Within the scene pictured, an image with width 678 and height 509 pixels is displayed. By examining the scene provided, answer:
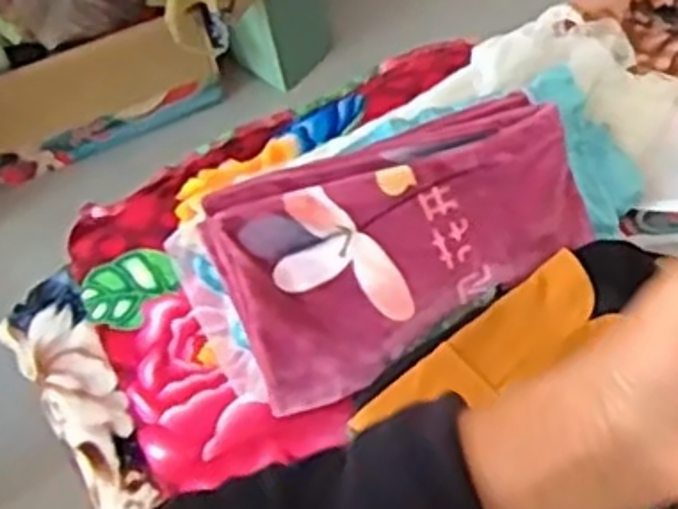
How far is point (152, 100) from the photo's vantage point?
1.753 metres

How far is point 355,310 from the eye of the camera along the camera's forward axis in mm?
922

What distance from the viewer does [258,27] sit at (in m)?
1.674

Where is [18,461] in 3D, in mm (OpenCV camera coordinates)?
(-464, 306, 1600)

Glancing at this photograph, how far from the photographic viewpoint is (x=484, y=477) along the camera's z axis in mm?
333

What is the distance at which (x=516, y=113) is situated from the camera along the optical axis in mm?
956

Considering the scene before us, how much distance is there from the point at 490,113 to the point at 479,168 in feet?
0.188

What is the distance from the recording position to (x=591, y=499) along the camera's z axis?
12.66 inches

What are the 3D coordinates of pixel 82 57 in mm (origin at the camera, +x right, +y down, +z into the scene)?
(-385, -303, 1644)

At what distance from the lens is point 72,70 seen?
165.5cm

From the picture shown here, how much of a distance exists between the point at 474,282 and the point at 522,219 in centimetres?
7.2

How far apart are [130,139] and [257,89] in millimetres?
231

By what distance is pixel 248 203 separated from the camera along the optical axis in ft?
3.112

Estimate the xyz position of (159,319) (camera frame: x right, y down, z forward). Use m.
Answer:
(-0.173, 0.064, 1.052)

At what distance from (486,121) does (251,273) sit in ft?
0.847

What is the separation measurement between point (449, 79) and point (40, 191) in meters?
0.994

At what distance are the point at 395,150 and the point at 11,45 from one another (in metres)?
0.862

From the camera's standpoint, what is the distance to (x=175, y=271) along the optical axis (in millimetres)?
1032
